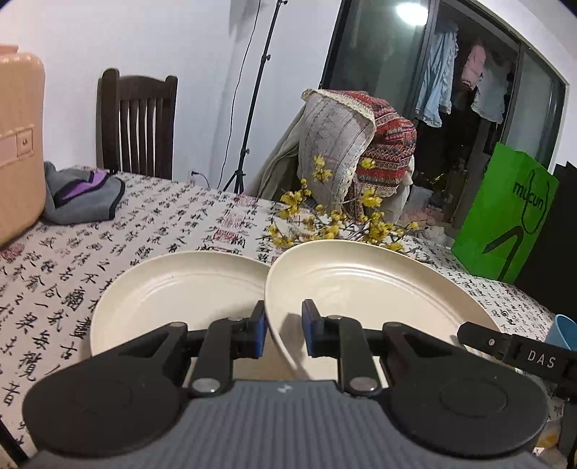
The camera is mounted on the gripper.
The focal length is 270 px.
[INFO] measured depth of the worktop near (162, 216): 37.8 cm
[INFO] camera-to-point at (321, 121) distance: 88.5 cm
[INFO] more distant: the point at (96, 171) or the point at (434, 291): The point at (96, 171)
